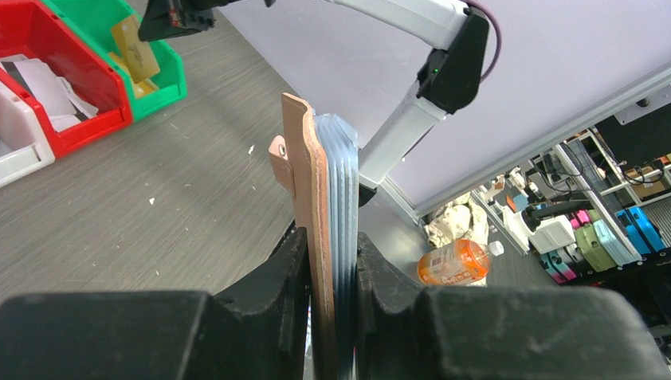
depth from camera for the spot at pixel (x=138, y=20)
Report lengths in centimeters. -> The camera is 53.1 cm from the spot at pixel (x=138, y=20).
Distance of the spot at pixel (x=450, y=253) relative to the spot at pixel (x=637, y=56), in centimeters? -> About 53.9 cm apart.
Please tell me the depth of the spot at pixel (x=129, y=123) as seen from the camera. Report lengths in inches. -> I'd estimate 19.5 in.
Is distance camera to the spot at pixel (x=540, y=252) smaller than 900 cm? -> Yes
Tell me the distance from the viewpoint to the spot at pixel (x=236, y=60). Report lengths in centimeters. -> I'd say 79.3 cm.
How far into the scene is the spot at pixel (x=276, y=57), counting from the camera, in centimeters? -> Somewhere near 88.4 cm.
